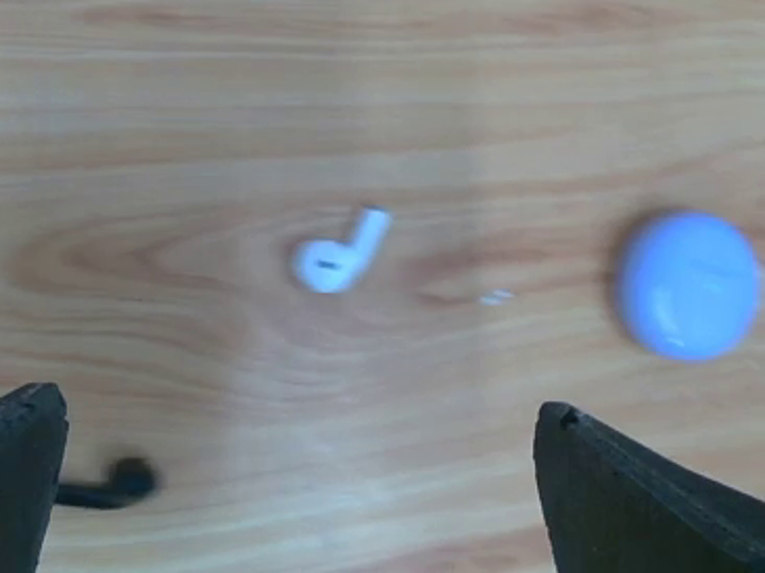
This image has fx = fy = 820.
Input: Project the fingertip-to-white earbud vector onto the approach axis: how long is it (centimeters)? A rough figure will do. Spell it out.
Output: eight centimetres
